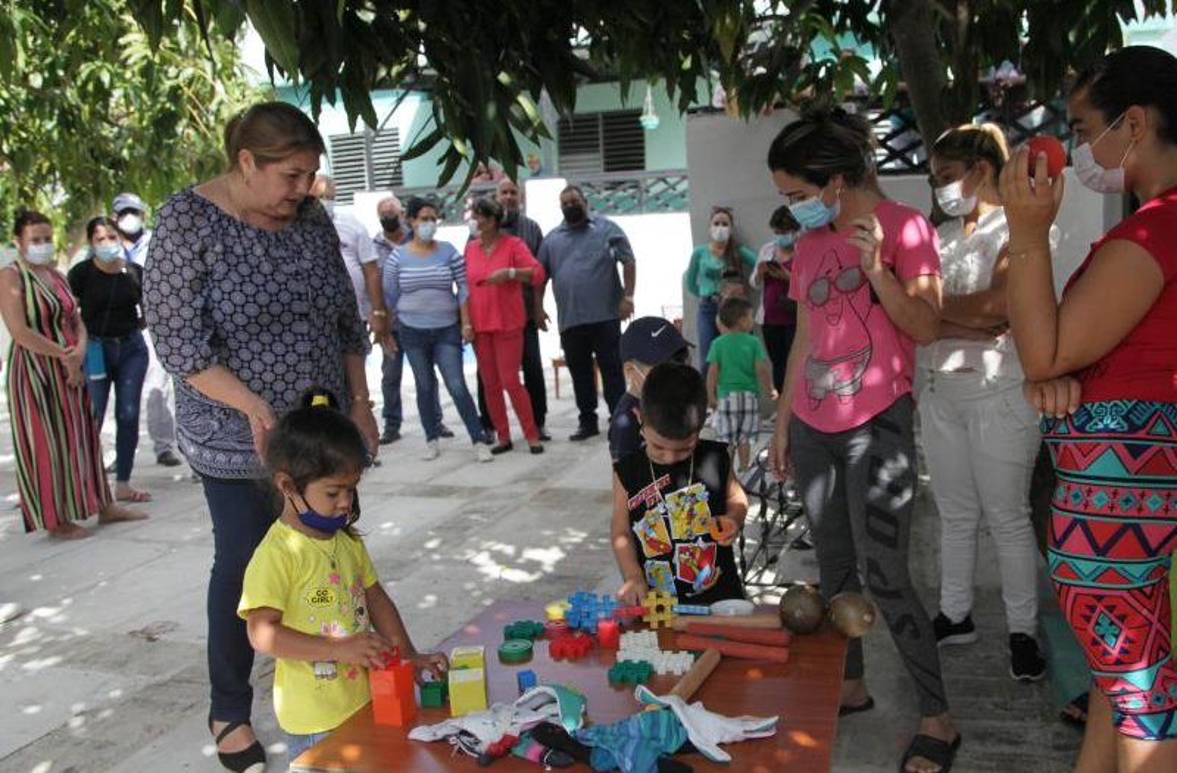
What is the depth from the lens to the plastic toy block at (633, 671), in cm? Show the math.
Edges: (607, 673), (653, 673)
Real size across the view: about 10.3 cm
Size in the image = 653 - 607 = 46 px
Focal length: about 1050 px
Depth = focal length * real size / size in the image = 1050 * 10.3 / 46 = 235.1 cm
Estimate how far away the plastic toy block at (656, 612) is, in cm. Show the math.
Edges: (655, 590), (655, 629)
Real size across the view: about 10.0 cm
Size in the image = 629 - 590 = 39 px
Depth = focal length * real size / size in the image = 1050 * 10.0 / 39 = 269.2 cm
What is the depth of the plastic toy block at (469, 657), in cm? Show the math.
Edges: (448, 658), (485, 656)
Real size across the view: about 8.6 cm
Size in the image = sqrt((485 - 448)^2 + (658 - 656)^2) = 37 px
Depth = focal length * real size / size in the image = 1050 * 8.6 / 37 = 244.1 cm
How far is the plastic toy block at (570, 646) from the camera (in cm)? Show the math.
Edges: (548, 646), (593, 646)
Real size across the view: about 10.8 cm
Size in the image = 593 - 548 = 45 px
Depth = focal length * real size / size in the image = 1050 * 10.8 / 45 = 252.0 cm
